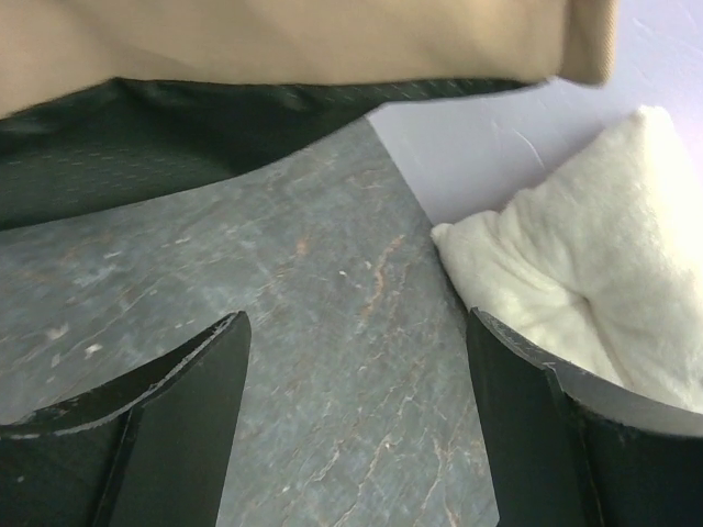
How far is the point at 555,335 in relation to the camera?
0.583 meters

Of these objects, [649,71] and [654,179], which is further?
[649,71]

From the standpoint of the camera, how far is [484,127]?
0.679m

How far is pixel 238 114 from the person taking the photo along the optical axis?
23.3cm

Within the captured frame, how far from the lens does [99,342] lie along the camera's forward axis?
0.334 meters

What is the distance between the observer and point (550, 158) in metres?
0.640

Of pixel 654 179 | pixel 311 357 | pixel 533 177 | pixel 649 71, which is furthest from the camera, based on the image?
pixel 533 177

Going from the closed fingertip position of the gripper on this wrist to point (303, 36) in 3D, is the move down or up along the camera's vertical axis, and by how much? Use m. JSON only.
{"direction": "up", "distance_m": 0.113}

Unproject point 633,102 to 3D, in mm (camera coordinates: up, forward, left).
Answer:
(197, 565, -344)

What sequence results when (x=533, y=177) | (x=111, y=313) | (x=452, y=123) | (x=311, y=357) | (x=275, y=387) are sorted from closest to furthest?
(x=111, y=313), (x=275, y=387), (x=311, y=357), (x=533, y=177), (x=452, y=123)

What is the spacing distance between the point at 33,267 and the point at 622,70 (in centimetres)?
64.1

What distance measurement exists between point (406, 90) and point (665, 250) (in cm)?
42.1

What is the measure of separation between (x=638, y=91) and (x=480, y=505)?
51.7 centimetres

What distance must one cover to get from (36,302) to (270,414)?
7.47 inches

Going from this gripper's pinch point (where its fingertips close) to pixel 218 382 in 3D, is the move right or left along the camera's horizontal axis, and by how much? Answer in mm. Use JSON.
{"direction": "left", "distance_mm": 35}

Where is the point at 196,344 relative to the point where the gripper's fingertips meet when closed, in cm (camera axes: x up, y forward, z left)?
(-0.1, -3.4, 4.0)

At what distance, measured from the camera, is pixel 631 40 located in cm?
54.9

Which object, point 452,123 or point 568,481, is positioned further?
point 452,123

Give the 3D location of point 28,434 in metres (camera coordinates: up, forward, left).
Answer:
(-0.021, 0.058, 0.039)

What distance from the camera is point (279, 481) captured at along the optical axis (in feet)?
1.225

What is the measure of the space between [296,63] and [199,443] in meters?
0.162

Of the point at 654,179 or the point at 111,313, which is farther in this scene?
the point at 654,179

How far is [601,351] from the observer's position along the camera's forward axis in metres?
0.577

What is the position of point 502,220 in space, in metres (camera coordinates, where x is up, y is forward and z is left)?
(0.058, 0.627, -0.201)

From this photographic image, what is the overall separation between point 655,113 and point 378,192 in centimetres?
33.8

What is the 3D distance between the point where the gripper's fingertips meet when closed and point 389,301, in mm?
417

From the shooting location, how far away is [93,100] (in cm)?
21.8
